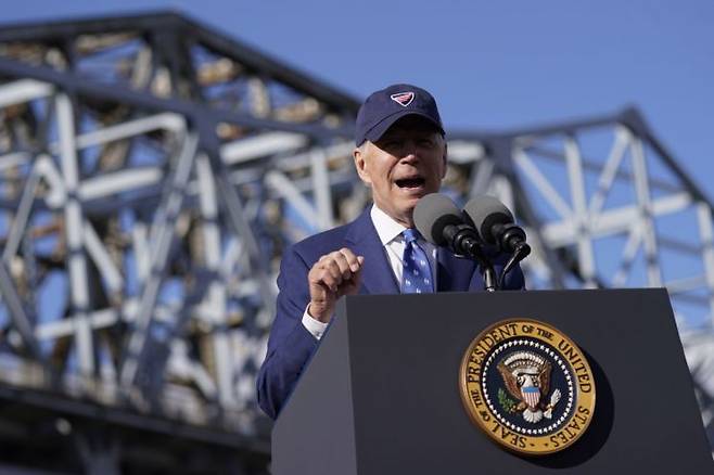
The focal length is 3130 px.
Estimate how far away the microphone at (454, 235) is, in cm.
928.9
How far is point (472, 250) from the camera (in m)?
9.16
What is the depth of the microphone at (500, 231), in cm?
932.8
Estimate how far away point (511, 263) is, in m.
9.22
